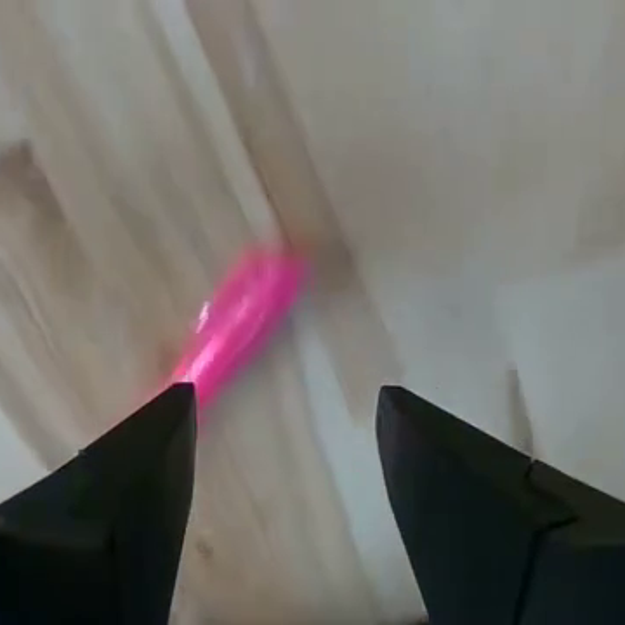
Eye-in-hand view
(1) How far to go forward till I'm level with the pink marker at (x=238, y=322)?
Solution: around 33 millimeters
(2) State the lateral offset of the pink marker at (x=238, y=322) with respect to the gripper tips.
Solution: left: 12 millimeters
